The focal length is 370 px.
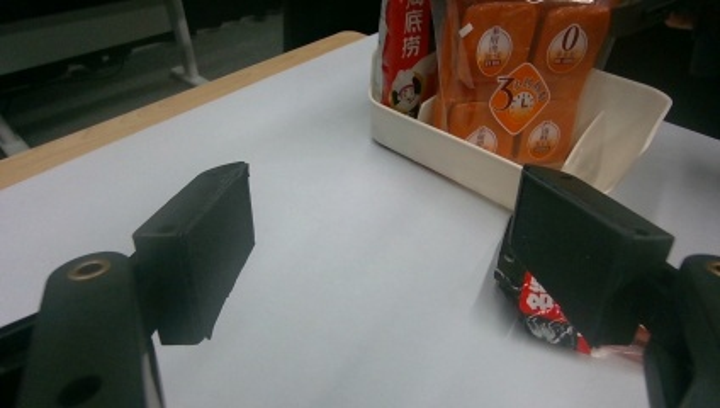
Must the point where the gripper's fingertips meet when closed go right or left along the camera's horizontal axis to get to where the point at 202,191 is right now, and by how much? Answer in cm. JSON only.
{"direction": "left", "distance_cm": 3.9}

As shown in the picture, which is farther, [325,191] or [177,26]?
[177,26]

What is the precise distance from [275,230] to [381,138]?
149mm

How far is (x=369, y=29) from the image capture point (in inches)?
55.40

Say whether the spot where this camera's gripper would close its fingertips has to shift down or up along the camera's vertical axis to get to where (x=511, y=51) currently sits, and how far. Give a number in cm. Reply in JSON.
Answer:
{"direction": "up", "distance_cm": 11.9}

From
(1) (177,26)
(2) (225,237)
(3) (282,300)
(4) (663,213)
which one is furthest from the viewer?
(1) (177,26)

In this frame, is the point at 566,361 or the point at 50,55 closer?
the point at 566,361

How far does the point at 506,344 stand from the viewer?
0.237 meters

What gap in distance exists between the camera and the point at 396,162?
0.368 m

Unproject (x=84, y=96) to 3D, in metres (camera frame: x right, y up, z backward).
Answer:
(-1.251, 0.492, -1.658)

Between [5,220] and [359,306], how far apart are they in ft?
0.908

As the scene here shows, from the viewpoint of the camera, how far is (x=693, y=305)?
0.061m

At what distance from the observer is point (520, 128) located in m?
0.332

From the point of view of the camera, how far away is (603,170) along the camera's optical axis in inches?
14.03

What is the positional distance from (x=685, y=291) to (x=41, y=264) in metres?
0.337

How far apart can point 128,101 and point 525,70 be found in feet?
6.008

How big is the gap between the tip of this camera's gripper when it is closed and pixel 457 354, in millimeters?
167

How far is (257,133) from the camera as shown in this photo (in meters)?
0.387

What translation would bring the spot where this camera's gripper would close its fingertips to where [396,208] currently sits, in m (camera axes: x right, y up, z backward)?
(0.027, -0.008, -0.214)

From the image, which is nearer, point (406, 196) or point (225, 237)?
point (225, 237)

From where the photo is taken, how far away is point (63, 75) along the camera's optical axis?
1749 millimetres

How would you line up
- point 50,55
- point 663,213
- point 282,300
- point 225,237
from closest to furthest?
1. point 225,237
2. point 282,300
3. point 663,213
4. point 50,55

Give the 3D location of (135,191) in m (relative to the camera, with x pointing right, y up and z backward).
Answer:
(-0.191, 0.011, -0.312)

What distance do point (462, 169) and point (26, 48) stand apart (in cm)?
166.3

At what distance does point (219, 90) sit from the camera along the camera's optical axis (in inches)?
18.75

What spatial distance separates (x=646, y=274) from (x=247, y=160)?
0.330 metres

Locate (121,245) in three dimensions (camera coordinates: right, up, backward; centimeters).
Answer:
(-17.6, -3.0, -27.0)
